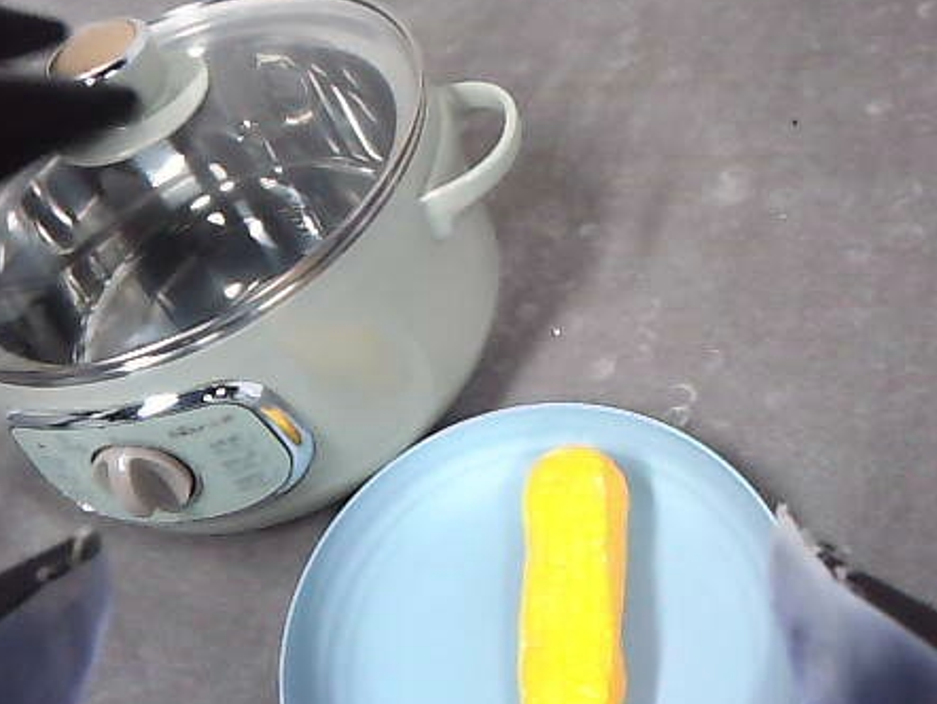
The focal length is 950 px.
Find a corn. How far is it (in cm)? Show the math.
Position in the image: (573, 681)
Endpoints: (520, 625), (619, 627)
Span in pixels = √((619 − 520)² + (627 − 625)²) = 99 px
Physical span ≈ 3.6 cm
Depth = focal length × physical span ÷ span in pixels = 950 × 3.6 ÷ 99 = 34.5 cm
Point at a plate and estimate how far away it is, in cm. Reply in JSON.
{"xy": [399, 702], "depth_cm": 37.5}
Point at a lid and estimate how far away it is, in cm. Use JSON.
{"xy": [136, 247], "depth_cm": 49.9}
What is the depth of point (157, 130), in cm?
38.8
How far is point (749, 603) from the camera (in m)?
0.358
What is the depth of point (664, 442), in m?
0.396
